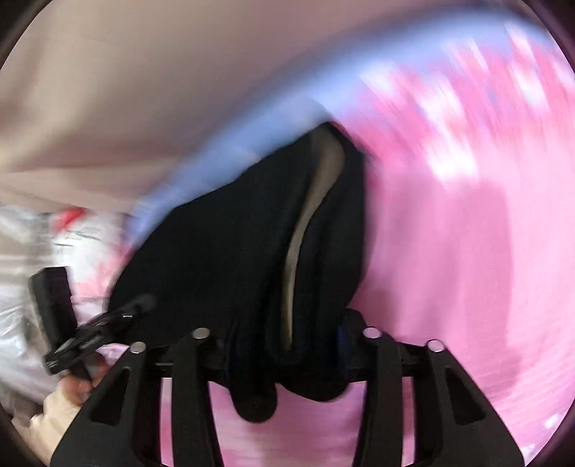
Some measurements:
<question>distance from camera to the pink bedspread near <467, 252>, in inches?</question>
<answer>3.8 inches</answer>
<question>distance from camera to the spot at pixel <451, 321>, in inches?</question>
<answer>3.6 inches</answer>
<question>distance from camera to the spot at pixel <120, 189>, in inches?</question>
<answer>19.8 inches</answer>
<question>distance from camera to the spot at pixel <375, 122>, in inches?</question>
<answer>6.4 inches</answer>
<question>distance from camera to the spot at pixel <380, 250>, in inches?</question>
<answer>5.4 inches</answer>
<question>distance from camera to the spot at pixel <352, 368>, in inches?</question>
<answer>2.5 inches</answer>
